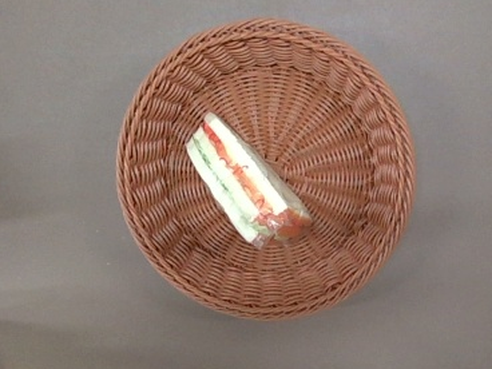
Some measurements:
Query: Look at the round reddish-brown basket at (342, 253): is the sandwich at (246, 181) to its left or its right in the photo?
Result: Left
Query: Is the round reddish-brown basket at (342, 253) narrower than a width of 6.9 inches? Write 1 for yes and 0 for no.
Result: 0
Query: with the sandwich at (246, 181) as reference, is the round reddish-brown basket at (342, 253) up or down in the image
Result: Down
